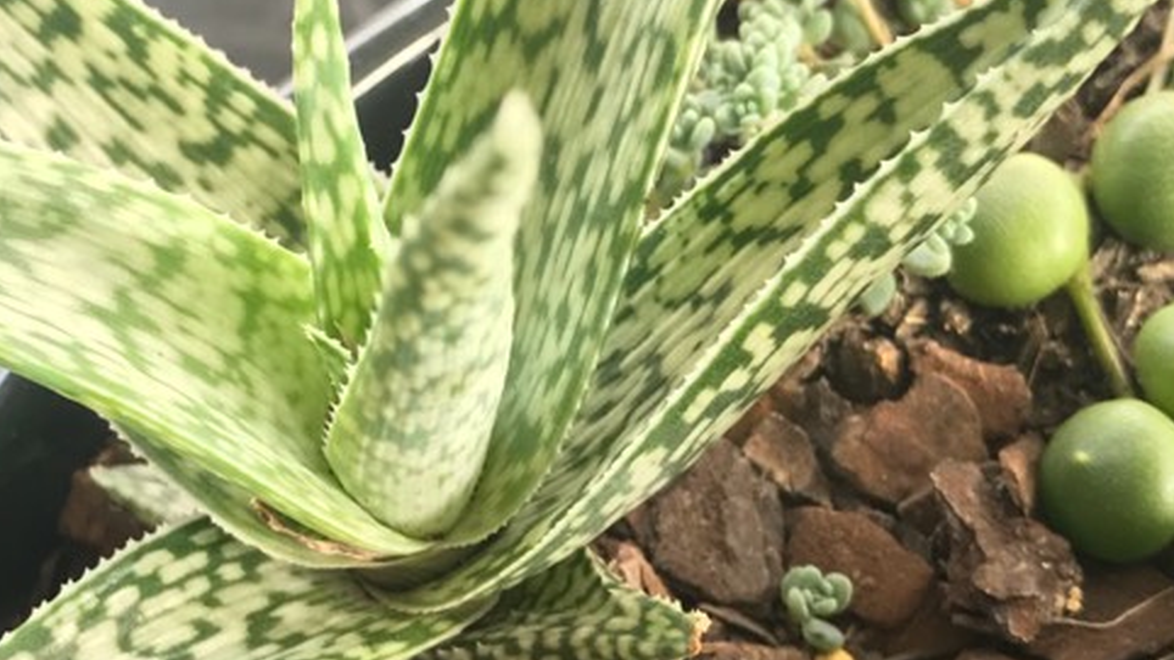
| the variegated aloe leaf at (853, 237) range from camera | 0.13 meters. |
